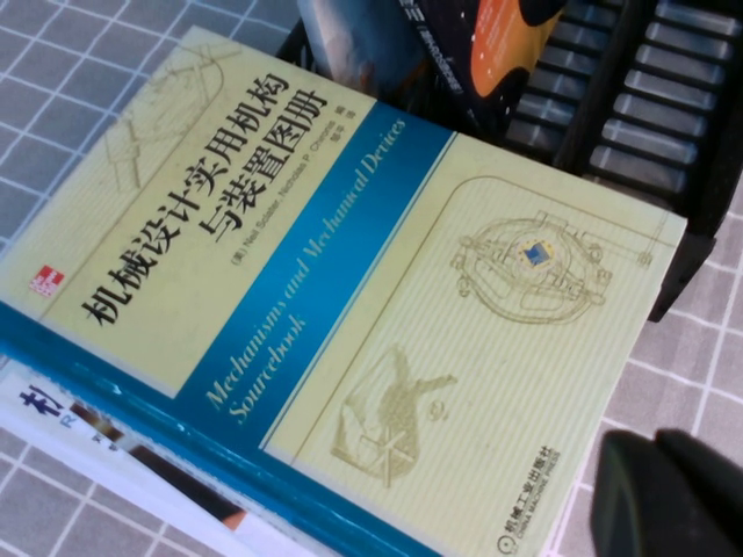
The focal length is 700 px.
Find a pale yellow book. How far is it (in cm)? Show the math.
Location: (362, 313)
Endpoints: (52, 199), (597, 421)
Size in pixels = √((597 - 52)² + (421 - 199)²) = 588 px
Physical size ≈ 26.9 cm
Distance from the camera = focal length × physical size / size in pixels = 700 × 26.9 / 588 = 32.0 cm
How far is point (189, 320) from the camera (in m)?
0.307
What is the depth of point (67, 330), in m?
0.311
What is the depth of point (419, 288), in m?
0.305
